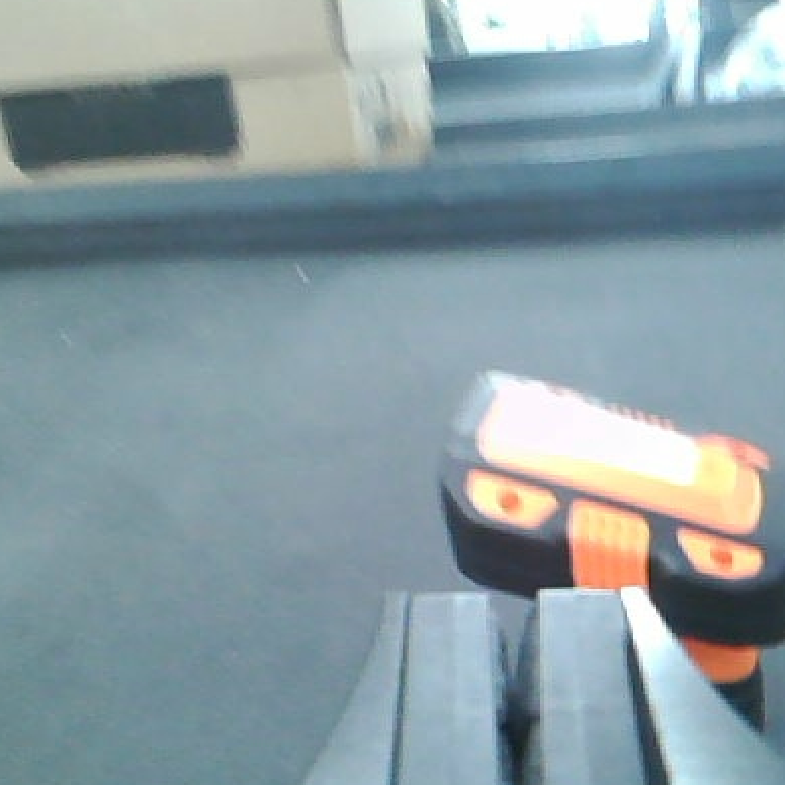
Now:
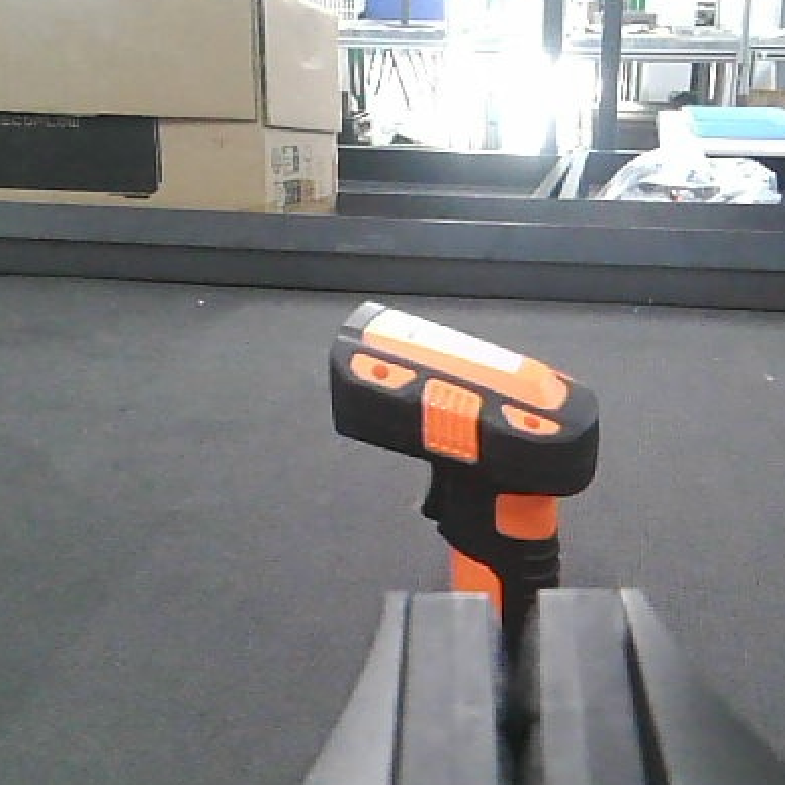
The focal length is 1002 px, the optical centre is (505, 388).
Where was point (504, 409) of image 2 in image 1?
[682, 540]
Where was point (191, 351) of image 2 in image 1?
[295, 339]
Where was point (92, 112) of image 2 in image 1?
[162, 76]
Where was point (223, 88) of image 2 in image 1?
[294, 26]
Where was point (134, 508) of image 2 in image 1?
[250, 556]
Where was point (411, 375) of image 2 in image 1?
[550, 500]
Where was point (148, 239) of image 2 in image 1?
[239, 209]
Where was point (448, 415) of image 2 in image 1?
[606, 555]
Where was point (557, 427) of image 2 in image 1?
[757, 562]
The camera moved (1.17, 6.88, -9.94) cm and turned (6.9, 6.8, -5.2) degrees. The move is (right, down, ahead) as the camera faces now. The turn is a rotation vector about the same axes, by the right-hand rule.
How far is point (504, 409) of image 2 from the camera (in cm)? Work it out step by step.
Same point in image 1: (682, 540)
Lens distortion: small
Without the rotation = (682, 540) rotated by (-6.9, -6.8, 5.2) degrees = (544, 674)
Disparity in y = 674 - 409 = 265 px
Pixels from centre = 674 - 388 = 286 px
Depth = (focal length · move down - pixels from centre · move ahead) / disparity = (1002 · 6.88 - 286 · (-9.94)) / 265 = (6893.76 - (-2842.84)) / 265 = 9736.6 / 265 = 36.7 cm
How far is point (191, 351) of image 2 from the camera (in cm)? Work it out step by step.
Same point in image 1: (295, 339)
Lens distortion: small
Without the rotation = (295, 339) rotated by (-6.9, -6.8, 5.2) degrees = (167, 435)
Disparity in y = 435 - 351 = 84 px
Pixels from centre = 435 - 388 = 47 px
Depth = (focal length · move down - pixels from centre · move ahead) / disparity = (1002 · 6.88 - 47 · (-9.94)) / 84 = (6893.76 - (-467.18)) / 84 = 7360.94 / 84 = 87.6 cm
